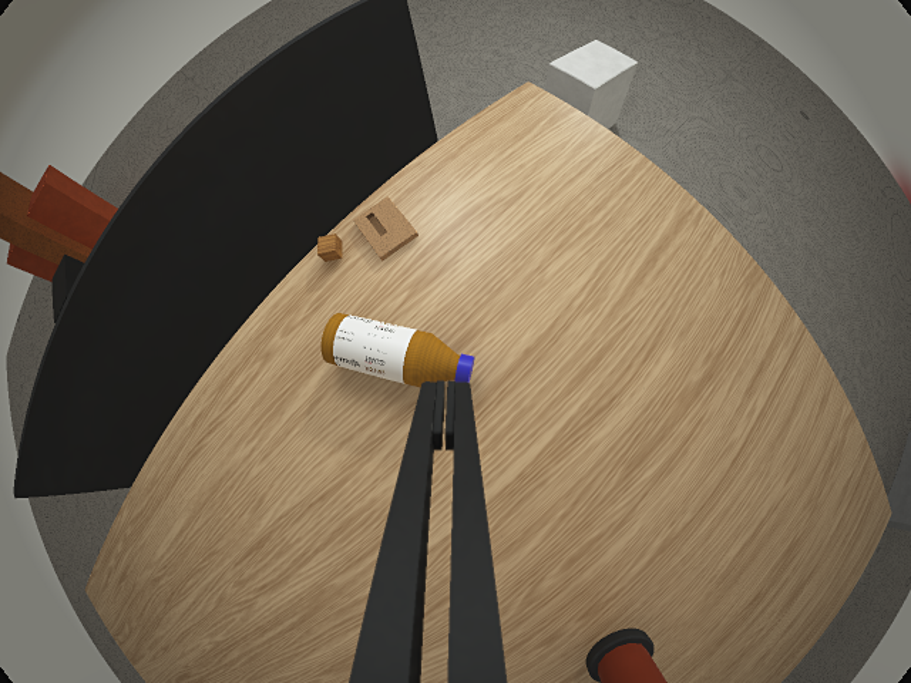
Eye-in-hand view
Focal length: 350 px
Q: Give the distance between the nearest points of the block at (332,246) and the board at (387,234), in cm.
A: 3
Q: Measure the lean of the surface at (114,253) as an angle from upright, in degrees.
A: 0
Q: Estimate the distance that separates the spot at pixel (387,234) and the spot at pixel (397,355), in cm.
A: 17
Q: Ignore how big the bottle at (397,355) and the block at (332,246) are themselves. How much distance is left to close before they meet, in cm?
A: 8
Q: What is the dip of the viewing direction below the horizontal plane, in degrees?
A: 78
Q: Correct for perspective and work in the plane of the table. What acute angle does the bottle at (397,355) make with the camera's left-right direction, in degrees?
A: 14
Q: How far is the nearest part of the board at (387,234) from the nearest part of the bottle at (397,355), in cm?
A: 8
